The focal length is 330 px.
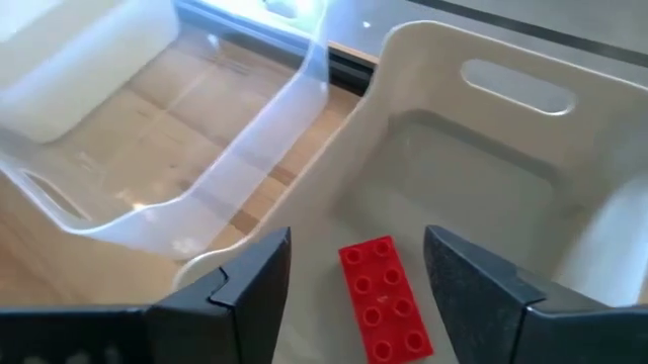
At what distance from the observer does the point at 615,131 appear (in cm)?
15.7

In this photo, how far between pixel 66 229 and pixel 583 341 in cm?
18.4

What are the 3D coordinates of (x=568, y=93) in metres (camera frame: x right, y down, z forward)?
(0.121, -0.045, 0.166)

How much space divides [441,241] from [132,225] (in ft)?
0.464

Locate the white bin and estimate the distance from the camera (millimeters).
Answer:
(507, 192), 208 millimeters

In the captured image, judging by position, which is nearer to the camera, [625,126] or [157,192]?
[625,126]

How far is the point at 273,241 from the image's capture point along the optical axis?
91mm

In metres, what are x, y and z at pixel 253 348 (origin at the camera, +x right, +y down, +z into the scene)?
(-0.017, 0.035, 0.070)

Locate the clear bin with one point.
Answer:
[152, 120]

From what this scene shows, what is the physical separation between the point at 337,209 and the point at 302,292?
5.7 cm

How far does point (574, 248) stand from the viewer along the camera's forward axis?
0.169m

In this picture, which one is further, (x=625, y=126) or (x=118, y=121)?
(x=118, y=121)

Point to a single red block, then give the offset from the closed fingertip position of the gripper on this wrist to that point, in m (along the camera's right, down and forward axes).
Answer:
(383, 297), offset (0.015, 0.037, 0.049)

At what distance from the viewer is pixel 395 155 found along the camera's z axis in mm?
232

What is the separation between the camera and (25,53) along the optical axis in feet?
0.794

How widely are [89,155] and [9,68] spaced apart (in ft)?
0.254

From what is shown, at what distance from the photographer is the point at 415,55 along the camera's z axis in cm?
19.4

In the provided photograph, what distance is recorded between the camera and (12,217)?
25.4 cm

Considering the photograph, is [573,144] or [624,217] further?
[573,144]

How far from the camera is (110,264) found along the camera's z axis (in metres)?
0.225
